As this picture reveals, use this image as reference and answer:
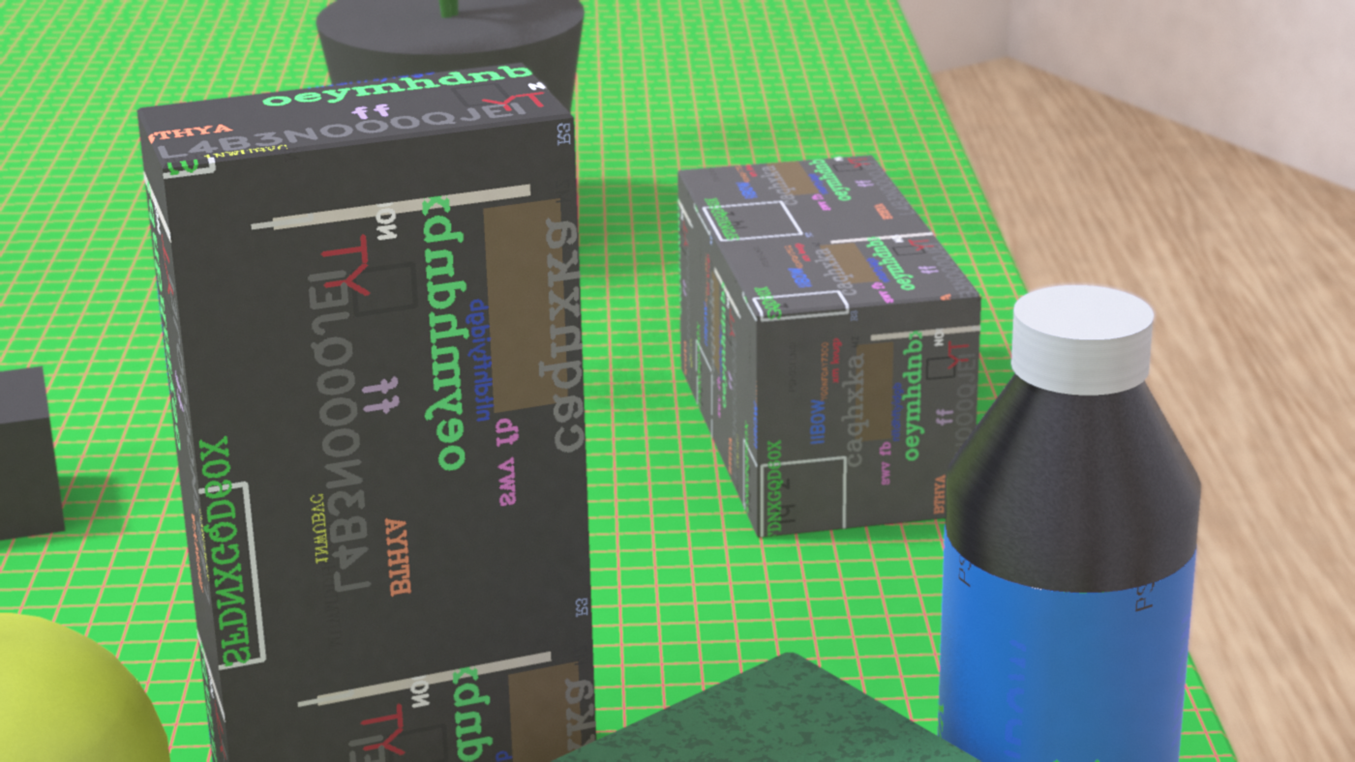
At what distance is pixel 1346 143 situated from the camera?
140.43 inches

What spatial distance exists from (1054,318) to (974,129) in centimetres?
338.2

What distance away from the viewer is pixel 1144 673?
0.533 meters

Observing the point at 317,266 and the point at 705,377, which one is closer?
the point at 317,266

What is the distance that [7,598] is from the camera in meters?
0.685

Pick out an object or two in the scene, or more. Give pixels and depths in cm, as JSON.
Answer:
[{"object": "bottle", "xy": [1069, 548], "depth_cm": 51.6}]

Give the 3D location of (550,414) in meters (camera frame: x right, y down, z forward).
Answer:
(-0.028, 0.007, 0.537)

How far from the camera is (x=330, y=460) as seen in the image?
524 mm

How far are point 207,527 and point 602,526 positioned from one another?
21.3cm

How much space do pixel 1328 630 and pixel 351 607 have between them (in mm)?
2045

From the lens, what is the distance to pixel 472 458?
535mm

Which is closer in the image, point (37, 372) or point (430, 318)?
point (430, 318)

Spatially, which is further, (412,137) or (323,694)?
(323,694)

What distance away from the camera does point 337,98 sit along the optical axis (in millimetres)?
522

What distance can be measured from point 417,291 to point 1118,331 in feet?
0.492

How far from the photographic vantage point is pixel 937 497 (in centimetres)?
71.4

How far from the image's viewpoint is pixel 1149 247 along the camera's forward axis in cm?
338.6

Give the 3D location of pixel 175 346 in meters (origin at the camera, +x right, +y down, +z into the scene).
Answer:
(-0.108, -0.007, 0.517)
